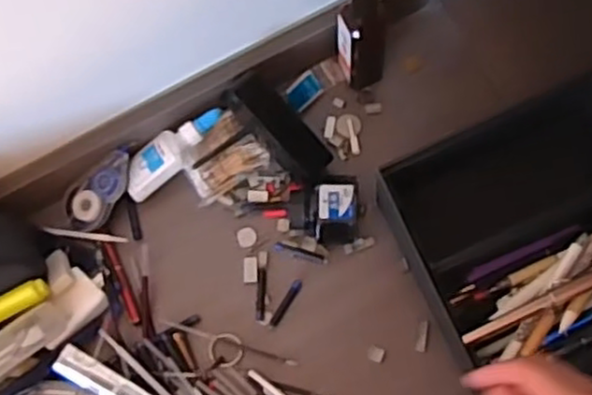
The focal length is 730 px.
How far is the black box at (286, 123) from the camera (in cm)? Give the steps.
Endpoints: (238, 81), (323, 179)
True size ≈ 11.7 cm
Apparent size = √((323 − 238)² + (179 − 81)²) = 130 px
Depth = focal length × true size / apparent size = 730 × 11.7 / 130 = 65.7 cm
